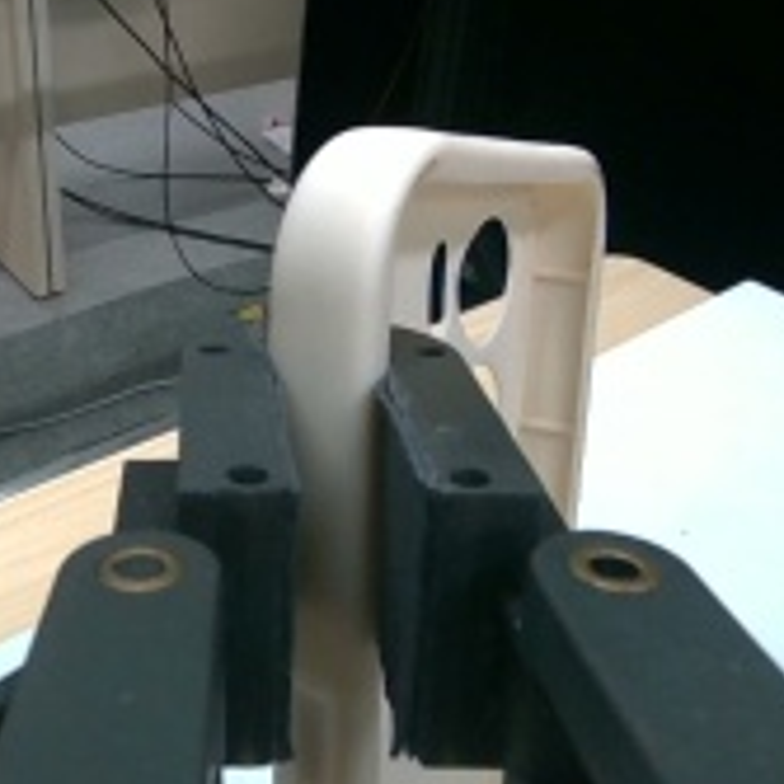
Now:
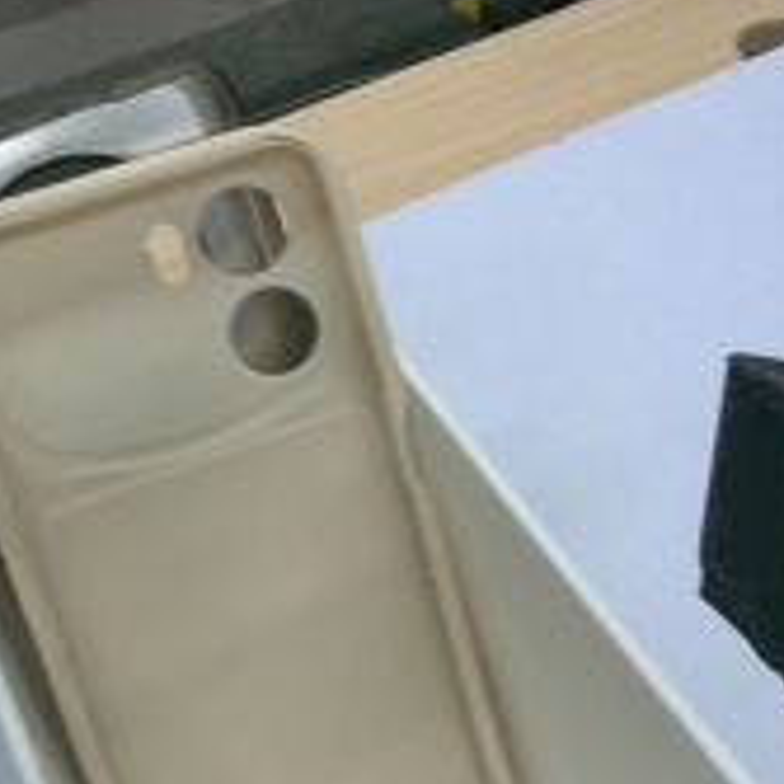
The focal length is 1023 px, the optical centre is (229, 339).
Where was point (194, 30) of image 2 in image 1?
[0, 333]
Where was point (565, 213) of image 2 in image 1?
hidden
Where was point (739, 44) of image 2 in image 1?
hidden
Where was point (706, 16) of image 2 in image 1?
hidden
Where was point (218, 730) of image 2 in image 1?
out of view
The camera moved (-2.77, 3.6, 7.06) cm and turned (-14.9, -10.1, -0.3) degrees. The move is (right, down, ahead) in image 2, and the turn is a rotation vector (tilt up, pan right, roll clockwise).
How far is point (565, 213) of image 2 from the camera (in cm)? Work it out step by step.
In image 1: hidden, so can't triangulate
Depth ≈ 37.3 cm
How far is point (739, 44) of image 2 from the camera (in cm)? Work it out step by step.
In image 1: hidden, so can't triangulate
Depth ≈ 46.6 cm
